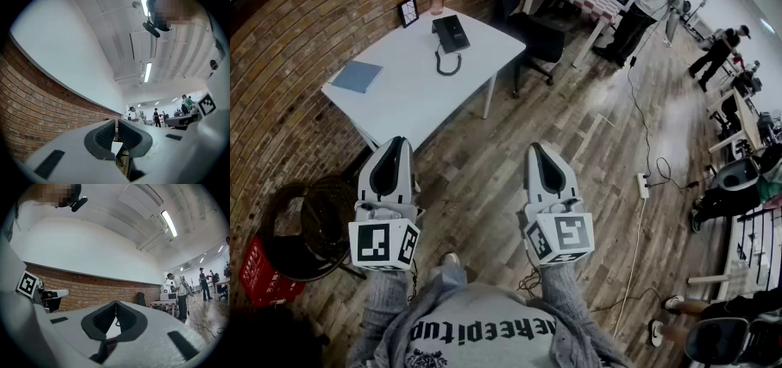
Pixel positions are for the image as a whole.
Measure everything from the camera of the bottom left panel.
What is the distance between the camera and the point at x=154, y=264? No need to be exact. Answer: 233 cm.
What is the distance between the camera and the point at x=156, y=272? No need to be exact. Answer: 224 cm.
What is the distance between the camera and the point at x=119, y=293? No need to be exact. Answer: 115 cm.
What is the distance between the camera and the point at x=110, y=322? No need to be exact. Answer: 8 cm.
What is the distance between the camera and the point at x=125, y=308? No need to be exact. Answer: 8 cm.
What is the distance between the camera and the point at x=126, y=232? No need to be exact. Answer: 164 cm.
